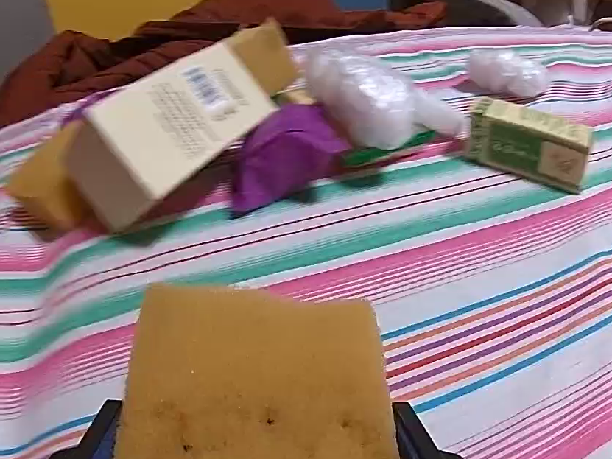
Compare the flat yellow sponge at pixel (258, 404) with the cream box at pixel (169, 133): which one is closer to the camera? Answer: That's the flat yellow sponge.
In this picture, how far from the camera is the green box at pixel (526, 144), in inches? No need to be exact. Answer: Around 8 in.
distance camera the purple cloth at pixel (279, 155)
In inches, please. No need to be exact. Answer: Maybe 8 in.
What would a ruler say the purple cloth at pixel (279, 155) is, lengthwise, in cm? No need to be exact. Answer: I'd put the purple cloth at pixel (279, 155) at 6 cm.
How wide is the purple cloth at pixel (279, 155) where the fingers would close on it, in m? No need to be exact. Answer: Roughly 0.04 m.
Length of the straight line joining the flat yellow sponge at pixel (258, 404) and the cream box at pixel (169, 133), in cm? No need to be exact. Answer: That's roughly 13 cm.
